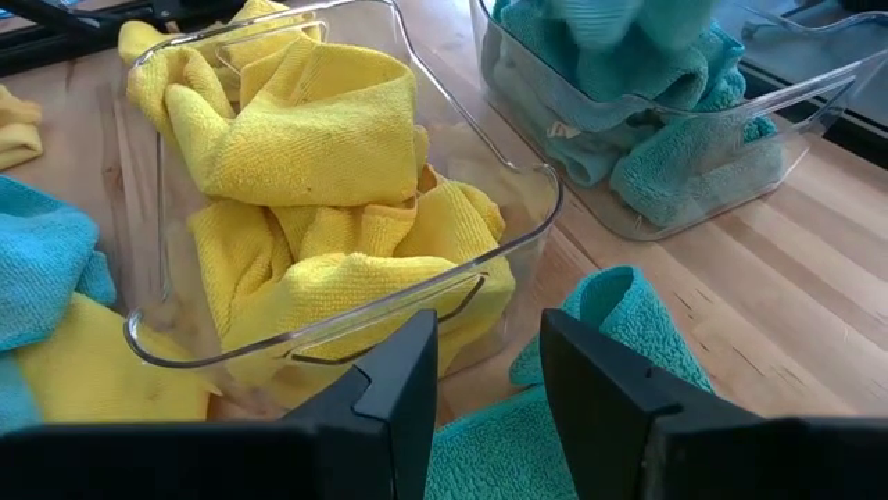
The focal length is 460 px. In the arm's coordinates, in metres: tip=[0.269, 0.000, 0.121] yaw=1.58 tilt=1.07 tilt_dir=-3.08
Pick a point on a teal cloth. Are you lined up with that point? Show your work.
Teal cloth: pixel (497, 457)
Going straight down, the gripper lands at: (501, 482)
Offset right in the picture ~ -0.001 m
Offset up in the picture ~ 0.011 m
Picture right, in the arm's axes = (cos(yaw), sin(yaw)) = (cos(1.58), sin(1.58)) = (-0.009, 1.000)
Picture up, in the arm's axes = (-sin(yaw), cos(yaw)) = (-1.000, -0.009)
Move = offset right * picture right + offset up * picture up = -0.001 * (-0.009, 1.000) + 0.011 * (-1.000, -0.009) = (-0.011, -0.001) m
New position = tip + move = (0.269, 0.000) + (-0.011, -0.001) = (0.258, -0.001) m
Length of the move = sqrt((-0.011)**2 + (-0.001)**2) = 0.011 m
Lined up (within 0.02 m)? 0.011 < 0.02, so yes
